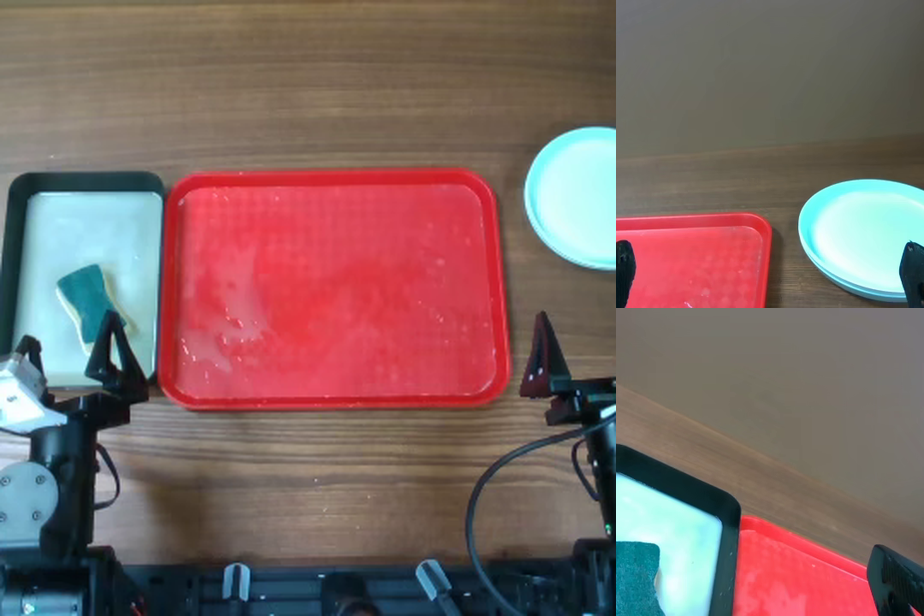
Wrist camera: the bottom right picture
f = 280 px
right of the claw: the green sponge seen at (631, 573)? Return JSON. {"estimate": false}
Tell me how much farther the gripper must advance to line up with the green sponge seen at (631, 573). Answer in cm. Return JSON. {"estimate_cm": 9.8}
